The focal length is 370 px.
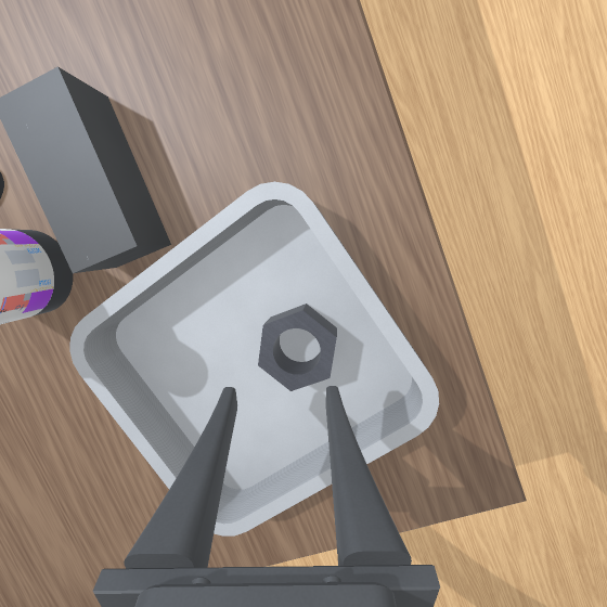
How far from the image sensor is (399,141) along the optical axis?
192 mm

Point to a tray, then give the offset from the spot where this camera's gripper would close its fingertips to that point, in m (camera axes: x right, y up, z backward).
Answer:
(214, 341), offset (-0.042, 0.020, -0.048)

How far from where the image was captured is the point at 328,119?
194mm

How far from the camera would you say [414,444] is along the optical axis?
0.721 ft

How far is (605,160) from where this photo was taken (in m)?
0.72

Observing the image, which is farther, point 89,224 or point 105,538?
point 105,538

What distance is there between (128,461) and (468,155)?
784 mm

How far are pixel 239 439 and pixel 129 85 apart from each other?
0.690 feet

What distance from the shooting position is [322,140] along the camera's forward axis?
0.642ft

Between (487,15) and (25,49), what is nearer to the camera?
(25,49)

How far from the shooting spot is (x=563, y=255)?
2.500ft

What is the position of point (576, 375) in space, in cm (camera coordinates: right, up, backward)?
(58.7, -15.5, -80.1)

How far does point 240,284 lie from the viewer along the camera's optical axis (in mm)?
211

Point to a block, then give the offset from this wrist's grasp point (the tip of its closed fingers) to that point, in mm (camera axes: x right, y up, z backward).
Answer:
[82, 171], offset (-93, 105, -4)

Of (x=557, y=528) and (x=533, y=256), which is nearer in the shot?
(x=533, y=256)

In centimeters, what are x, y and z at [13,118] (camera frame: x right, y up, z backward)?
(-13.5, 8.6, -17.3)

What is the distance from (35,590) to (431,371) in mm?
321

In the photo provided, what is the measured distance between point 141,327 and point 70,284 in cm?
5.0

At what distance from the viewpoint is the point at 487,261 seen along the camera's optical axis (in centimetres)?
77.9

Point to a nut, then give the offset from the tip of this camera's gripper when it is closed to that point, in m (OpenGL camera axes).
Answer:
(292, 367), offset (0.004, 0.008, -0.033)
